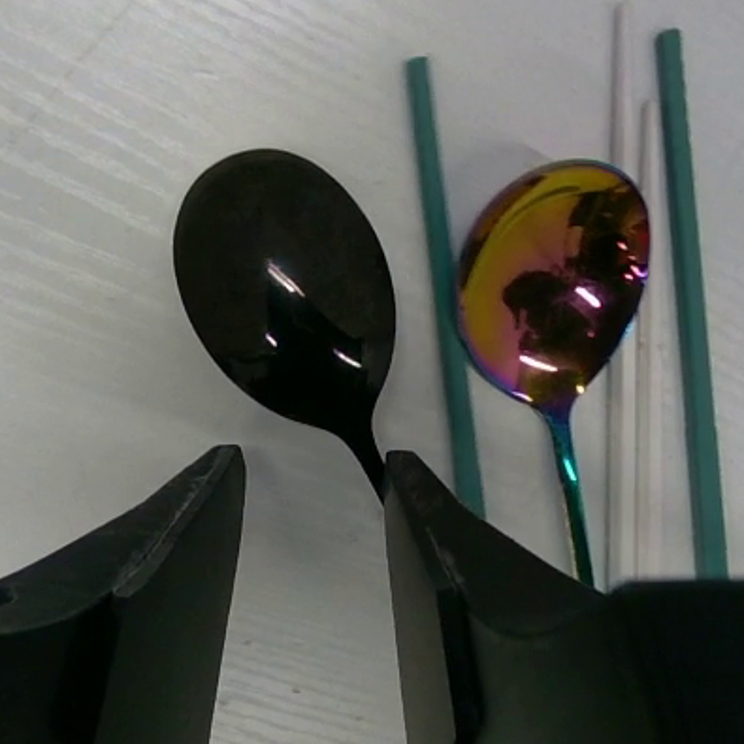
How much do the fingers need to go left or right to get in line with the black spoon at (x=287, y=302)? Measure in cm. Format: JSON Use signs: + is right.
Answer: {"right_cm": -0.4}
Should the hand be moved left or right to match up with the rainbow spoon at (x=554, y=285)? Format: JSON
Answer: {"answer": "right"}
